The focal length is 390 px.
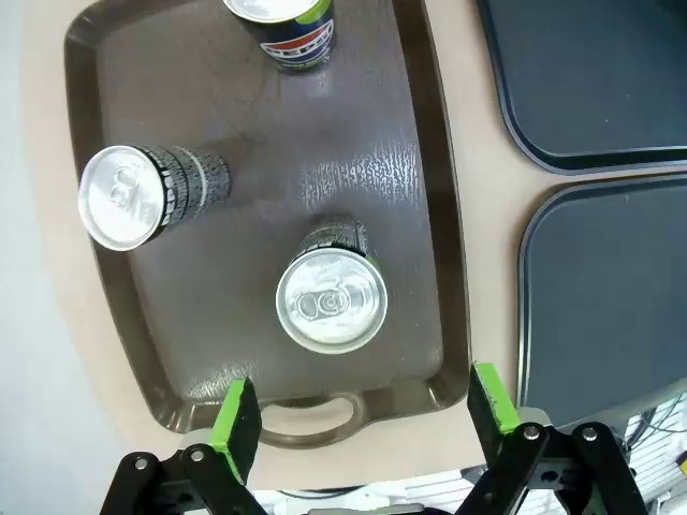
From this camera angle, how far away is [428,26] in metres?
0.233

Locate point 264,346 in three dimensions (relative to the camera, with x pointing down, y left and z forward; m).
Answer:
(0.070, 0.066, 0.317)

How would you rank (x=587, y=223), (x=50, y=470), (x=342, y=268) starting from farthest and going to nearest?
1. (x=50, y=470)
2. (x=587, y=223)
3. (x=342, y=268)

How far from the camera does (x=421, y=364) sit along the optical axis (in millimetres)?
320

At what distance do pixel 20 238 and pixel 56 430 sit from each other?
25.7cm

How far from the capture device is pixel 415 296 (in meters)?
0.303

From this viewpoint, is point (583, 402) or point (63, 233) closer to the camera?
point (63, 233)

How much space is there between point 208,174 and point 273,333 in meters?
0.144

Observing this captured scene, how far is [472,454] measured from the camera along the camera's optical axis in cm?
35.6

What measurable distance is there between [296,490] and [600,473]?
39.1 cm

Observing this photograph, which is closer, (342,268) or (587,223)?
(342,268)

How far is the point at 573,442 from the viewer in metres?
0.080

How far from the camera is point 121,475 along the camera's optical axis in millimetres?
82

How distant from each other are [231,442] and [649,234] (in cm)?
38.0

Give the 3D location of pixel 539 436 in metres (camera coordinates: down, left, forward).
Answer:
(0.044, -0.049, 0.083)

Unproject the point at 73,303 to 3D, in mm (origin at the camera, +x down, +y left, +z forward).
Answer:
(40, 265, 316)

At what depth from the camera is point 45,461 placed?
399 millimetres

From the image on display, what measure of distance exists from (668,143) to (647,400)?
293 mm

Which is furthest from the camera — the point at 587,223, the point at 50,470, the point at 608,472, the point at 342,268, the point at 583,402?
the point at 50,470

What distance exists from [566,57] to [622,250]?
0.177 metres

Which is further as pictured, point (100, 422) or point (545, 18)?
point (100, 422)

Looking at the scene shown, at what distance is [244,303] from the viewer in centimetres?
30.7

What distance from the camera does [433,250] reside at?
0.293 m
